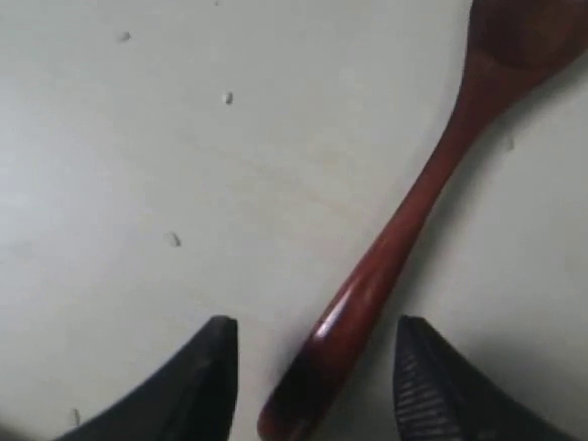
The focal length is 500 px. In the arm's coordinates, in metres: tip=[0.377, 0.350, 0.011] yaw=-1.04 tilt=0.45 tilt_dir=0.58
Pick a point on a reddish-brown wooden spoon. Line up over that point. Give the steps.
Reddish-brown wooden spoon: at (522, 38)
Spot straight below the gripper: (319, 341)
Error right in the picture ≈ 0.057 m
Error up in the picture ≈ 0.087 m
Picture right, in the arm's axes = (cos(yaw), sin(yaw)) = (cos(-1.04), sin(-1.04)) = (0.506, -0.862)
Picture up, in the arm's axes = (-sin(yaw), cos(yaw)) = (0.862, 0.506)
Move = error right * picture right + error up * picture up = 0.057 * (0.506, -0.862) + 0.087 * (0.862, 0.506) = (0.104, -0.005) m
Goal = tip + move = (0.377, 0.350) + (0.104, -0.005) = (0.481, 0.345) m
Length of the move = sqrt(0.104^2 + (-0.005)^2) = 0.104 m
Lined up to begin with (within 0.02 m)? 0.104 >= 0.02, so no
